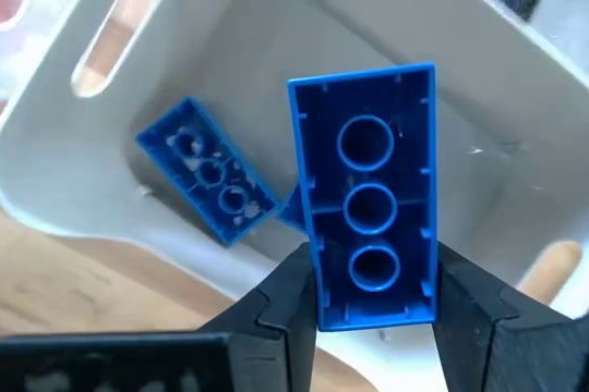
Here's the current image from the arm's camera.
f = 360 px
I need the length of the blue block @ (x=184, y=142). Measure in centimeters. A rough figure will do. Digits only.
6

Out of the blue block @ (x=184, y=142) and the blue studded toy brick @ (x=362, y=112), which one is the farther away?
blue block

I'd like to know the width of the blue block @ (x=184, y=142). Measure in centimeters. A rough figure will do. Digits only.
3

